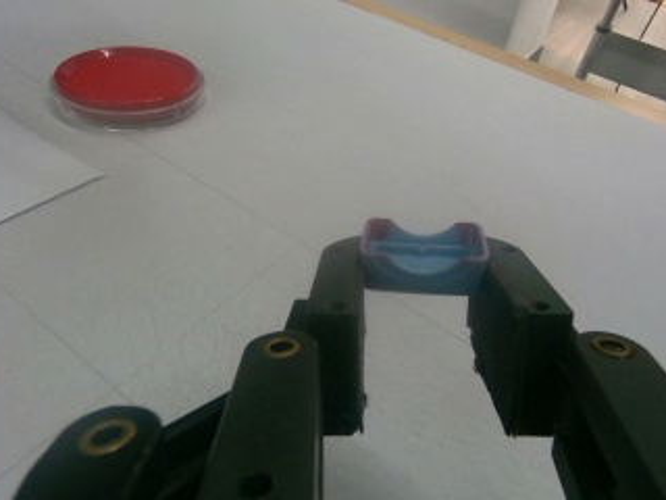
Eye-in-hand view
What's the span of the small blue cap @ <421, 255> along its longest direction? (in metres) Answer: 0.022 m
